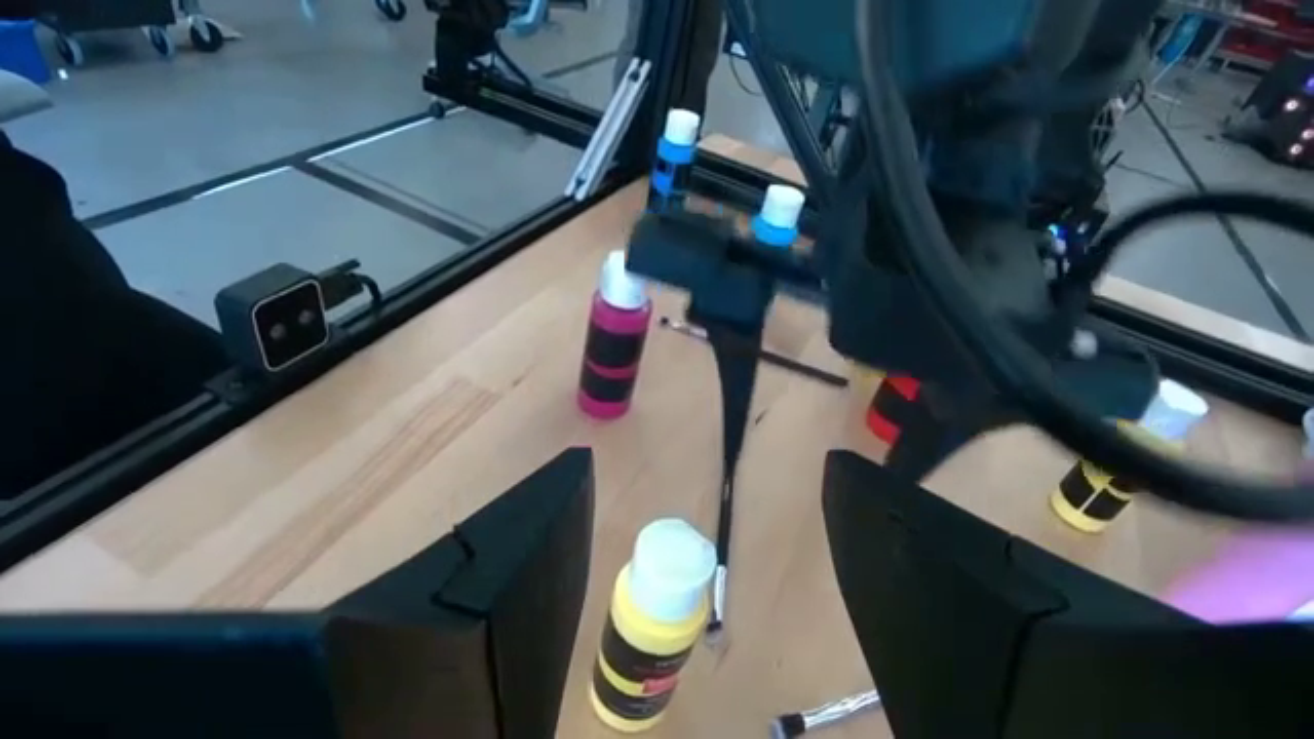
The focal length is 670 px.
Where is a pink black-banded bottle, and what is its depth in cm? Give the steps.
Position in the image: (623, 306)
Opposite edges: (590, 330), (644, 342)
Span in the image = sqrt((644 - 590)^2 + (342 - 330)^2) = 55 px
Physical span ≈ 3.1 cm
Depth = focal length * physical span / span in the image = 670 * 3.1 / 55 = 37.8 cm
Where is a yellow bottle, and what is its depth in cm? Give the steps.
Position in the image: (660, 596)
Opposite edges: (610, 612), (696, 640)
Span in the image = sqrt((696 - 610)^2 + (640 - 612)^2) = 90 px
Physical span ≈ 3.1 cm
Depth = focal length * physical span / span in the image = 670 * 3.1 / 90 = 23.1 cm
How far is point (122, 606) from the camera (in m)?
0.267
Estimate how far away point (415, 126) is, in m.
2.752
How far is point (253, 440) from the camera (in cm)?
34.3
